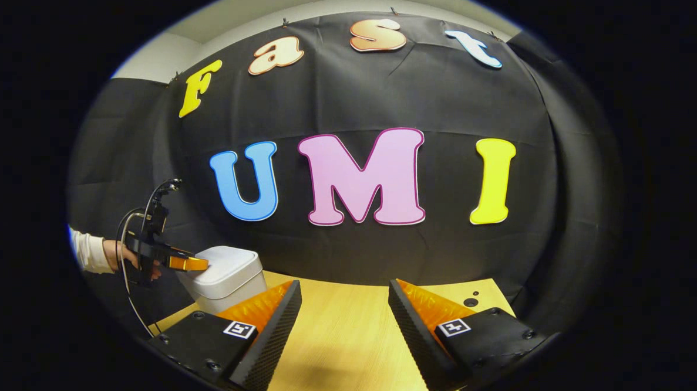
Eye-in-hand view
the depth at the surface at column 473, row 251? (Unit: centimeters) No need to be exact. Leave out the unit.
52
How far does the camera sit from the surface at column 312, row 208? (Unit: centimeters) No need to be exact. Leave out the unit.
58
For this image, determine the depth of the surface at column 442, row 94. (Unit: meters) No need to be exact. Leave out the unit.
0.42
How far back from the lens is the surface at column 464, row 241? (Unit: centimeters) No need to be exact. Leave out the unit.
52
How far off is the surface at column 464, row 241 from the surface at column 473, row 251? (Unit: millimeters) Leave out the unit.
70
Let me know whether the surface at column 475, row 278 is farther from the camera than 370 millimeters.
Yes.
